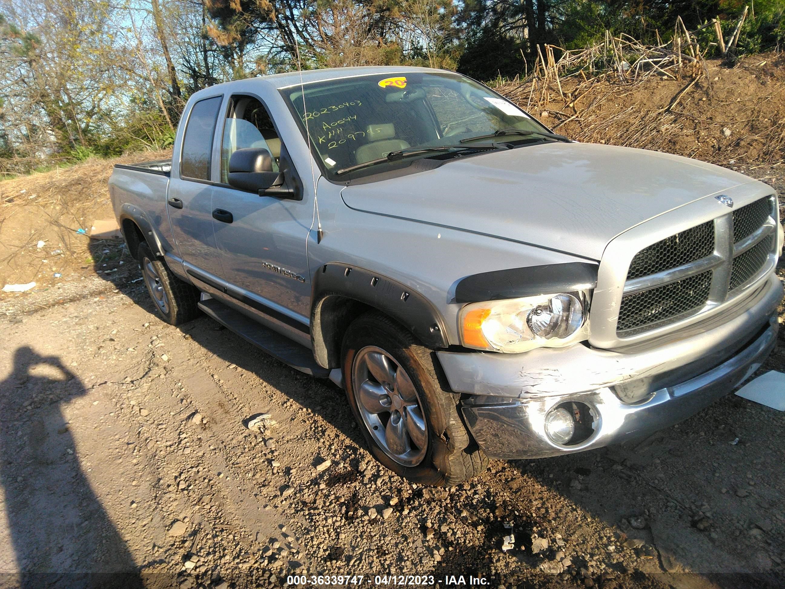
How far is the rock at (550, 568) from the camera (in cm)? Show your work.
Opposite edges: (538, 567), (564, 567)
Real span ≈ 10.2 cm
Span in pixels = 564 − 538 = 26 px
Focal length ≈ 560 px
Distance = focal length × real span ÷ span in pixels = 560 × 10.2 ÷ 26 = 219.7 cm
